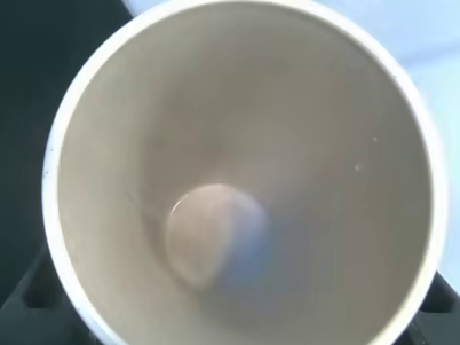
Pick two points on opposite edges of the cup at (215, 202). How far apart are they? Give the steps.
Actual size ≈ 7.4 cm
Edge pixels: (42, 202), (445, 202)
Size in the image = 445 − 42 = 403 px
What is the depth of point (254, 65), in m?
0.090
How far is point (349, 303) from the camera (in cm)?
8.2
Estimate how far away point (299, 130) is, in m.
0.104
